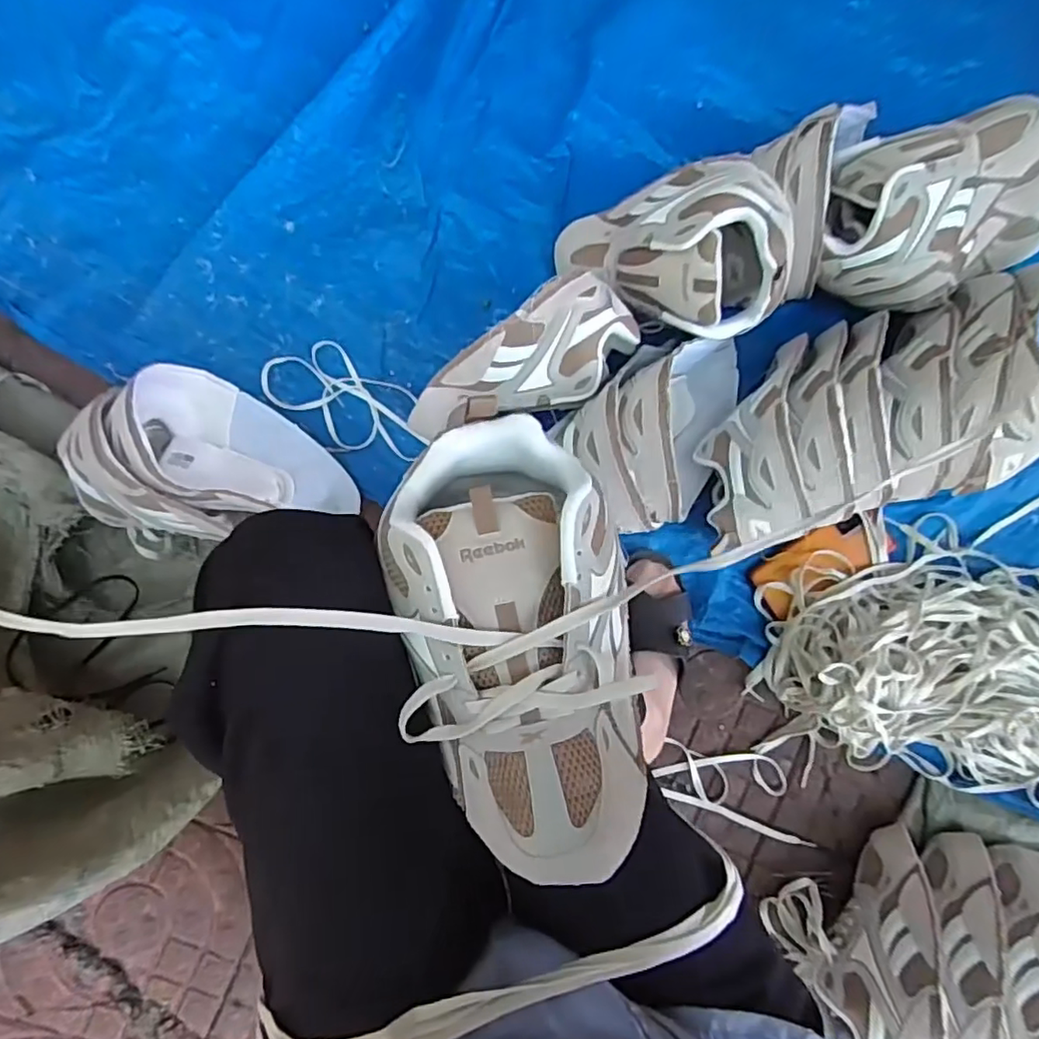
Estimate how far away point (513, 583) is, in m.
0.300
